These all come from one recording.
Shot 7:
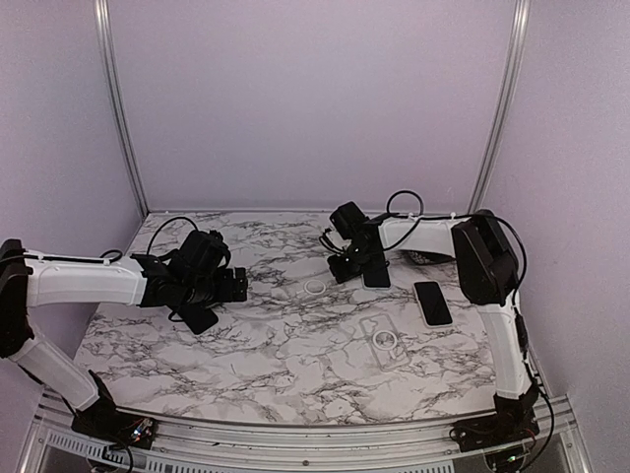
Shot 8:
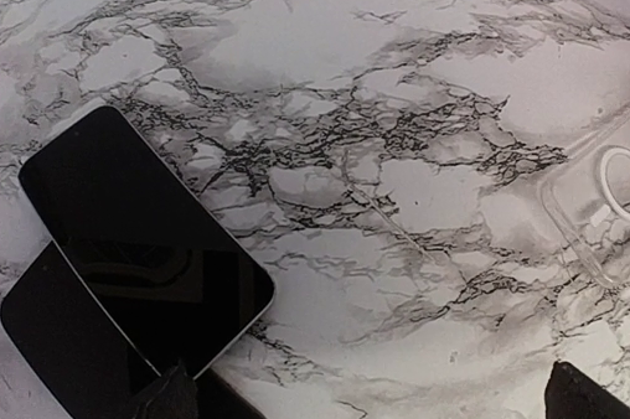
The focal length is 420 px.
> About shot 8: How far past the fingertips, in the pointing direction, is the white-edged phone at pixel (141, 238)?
That'd be 0.087 m.
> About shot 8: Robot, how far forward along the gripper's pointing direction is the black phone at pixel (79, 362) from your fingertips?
Estimated 0.041 m.
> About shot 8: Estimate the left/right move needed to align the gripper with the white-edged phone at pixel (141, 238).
I'd say 0.107 m left.
